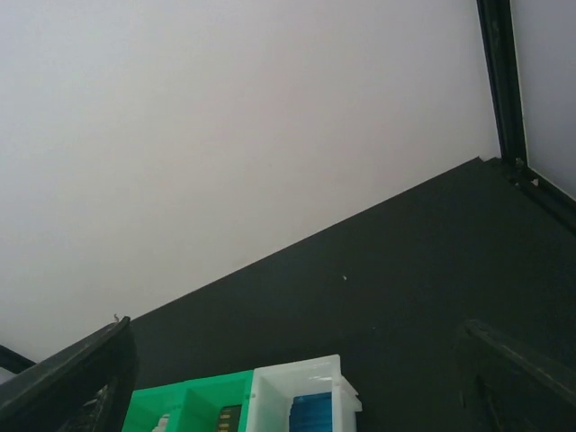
distance from camera to the blue cards at (312,417) (centimetres)? Answer: roughly 44.7 centimeters
distance from camera to the spot at pixel (416,23) (centimetres)? Answer: roughly 50.2 centimeters
distance from camera to the spot at pixel (571,245) (centimetres)? Answer: roughly 45.7 centimeters
distance from camera to the spot at pixel (116,163) (centimetres)? Answer: roughly 59.2 centimeters
distance from camera to the spot at pixel (71,208) (centimetres)? Answer: roughly 63.8 centimeters
distance from camera to the spot at pixel (508,23) (centimetres)? Answer: roughly 48.7 centimeters
